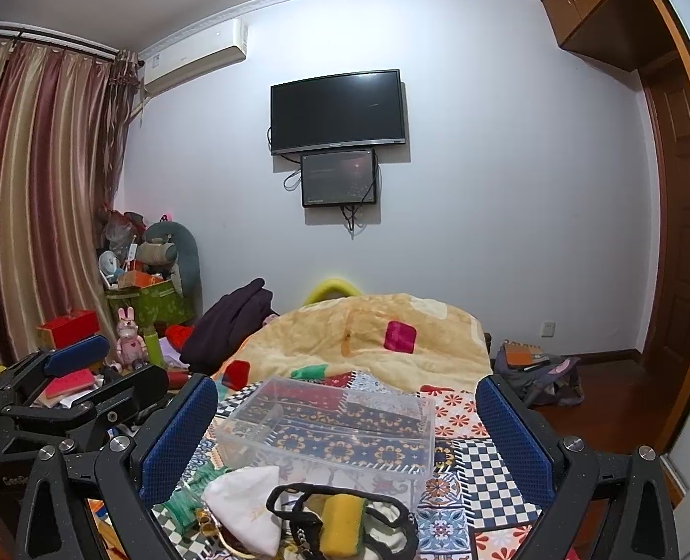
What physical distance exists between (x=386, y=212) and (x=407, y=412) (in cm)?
129.4

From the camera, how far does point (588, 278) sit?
1.41 metres

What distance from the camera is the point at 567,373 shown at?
112.7cm

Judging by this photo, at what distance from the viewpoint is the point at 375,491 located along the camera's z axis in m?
0.28

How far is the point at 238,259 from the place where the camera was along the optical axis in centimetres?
179.3

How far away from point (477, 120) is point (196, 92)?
1777 millimetres

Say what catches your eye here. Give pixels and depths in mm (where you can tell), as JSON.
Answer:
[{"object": "white cloth pouch", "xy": [245, 505], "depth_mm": 231}, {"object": "bag", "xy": [537, 370], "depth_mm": 1192}, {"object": "beige quilt", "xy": [370, 336], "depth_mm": 830}, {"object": "yellow sponge", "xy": [342, 524], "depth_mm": 201}, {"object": "clear plastic box", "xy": [329, 427]}]

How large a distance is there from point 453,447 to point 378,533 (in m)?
0.22

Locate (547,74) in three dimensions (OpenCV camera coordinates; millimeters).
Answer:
(1189, -1235, 1202)

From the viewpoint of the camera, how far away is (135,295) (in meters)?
1.43

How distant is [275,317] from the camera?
3.498 feet

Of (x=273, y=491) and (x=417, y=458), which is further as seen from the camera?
(x=417, y=458)

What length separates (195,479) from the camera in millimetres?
278

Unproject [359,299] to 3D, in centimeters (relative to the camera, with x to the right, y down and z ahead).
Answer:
(4.4, 6.1, 94.7)

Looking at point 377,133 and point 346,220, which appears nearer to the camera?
point 377,133

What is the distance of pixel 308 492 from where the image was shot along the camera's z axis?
0.777ft

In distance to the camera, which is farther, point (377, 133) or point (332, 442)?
point (377, 133)

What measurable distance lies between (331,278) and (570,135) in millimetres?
1660
